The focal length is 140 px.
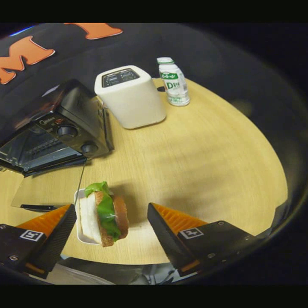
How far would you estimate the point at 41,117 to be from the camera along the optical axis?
170 millimetres

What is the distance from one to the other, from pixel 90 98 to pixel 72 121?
193mm

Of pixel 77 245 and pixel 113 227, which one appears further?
pixel 77 245

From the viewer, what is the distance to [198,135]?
352 mm

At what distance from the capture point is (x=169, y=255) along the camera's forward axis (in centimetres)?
7.8

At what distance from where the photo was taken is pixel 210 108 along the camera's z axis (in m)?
0.399

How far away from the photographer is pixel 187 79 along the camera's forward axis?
0.505 meters

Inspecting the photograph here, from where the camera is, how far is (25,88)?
0.408m

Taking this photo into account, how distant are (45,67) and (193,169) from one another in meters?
0.733

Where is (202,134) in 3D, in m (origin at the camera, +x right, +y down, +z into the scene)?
(0.129, -0.057, 0.350)

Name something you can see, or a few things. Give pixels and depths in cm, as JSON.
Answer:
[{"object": "counter", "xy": [210, 163], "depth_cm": 30.6}]

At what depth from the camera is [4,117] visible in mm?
474

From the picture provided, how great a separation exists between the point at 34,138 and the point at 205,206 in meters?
0.631

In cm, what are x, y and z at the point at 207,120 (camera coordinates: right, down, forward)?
(16.0, -10.6, 37.3)

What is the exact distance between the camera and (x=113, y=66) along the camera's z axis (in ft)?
1.623

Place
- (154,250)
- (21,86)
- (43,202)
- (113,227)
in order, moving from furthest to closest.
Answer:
(21,86) > (43,202) > (154,250) > (113,227)

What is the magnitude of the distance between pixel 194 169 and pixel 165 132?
0.136 m

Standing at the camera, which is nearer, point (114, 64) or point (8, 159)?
point (8, 159)
